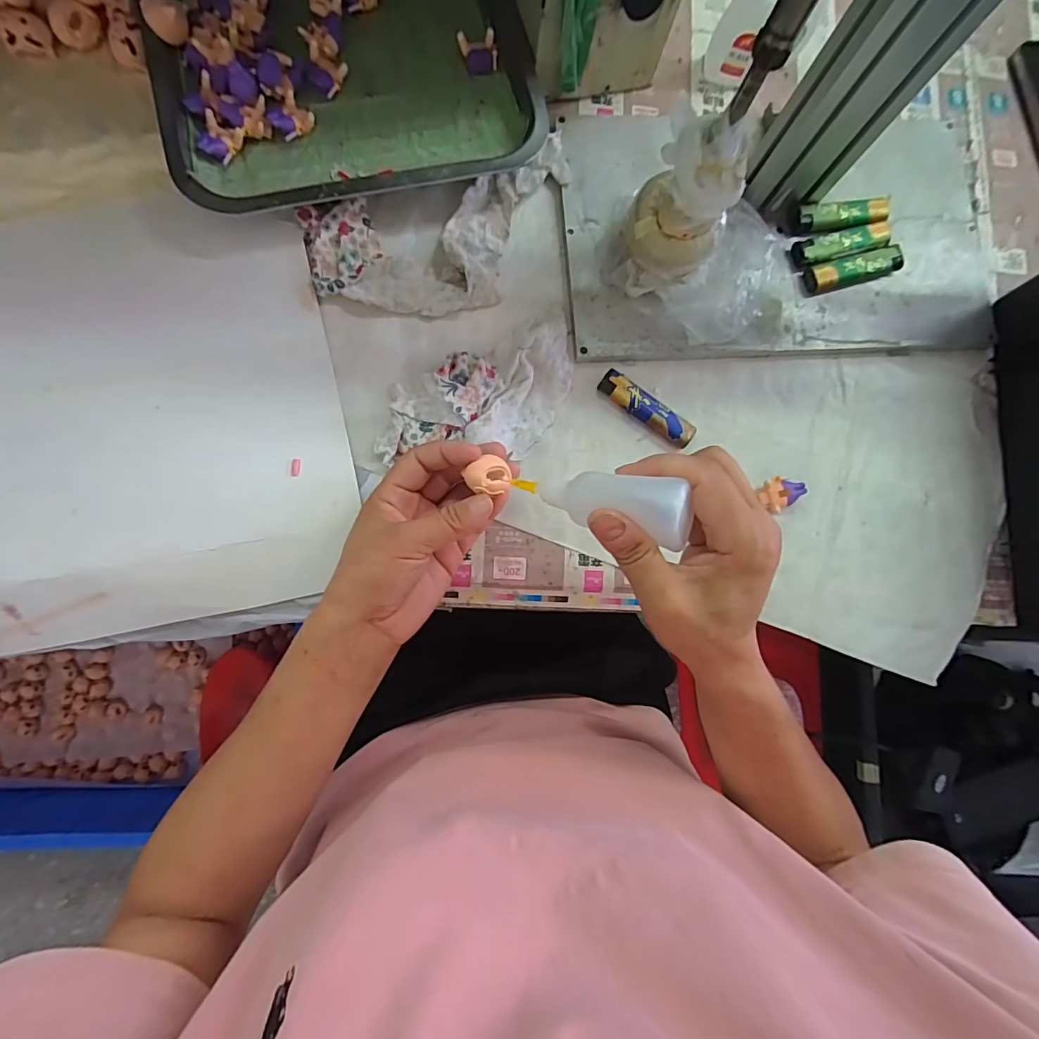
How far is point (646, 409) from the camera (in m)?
0.36
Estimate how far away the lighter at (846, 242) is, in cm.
38.6
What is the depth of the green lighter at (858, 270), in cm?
38.3
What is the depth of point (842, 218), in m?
0.38
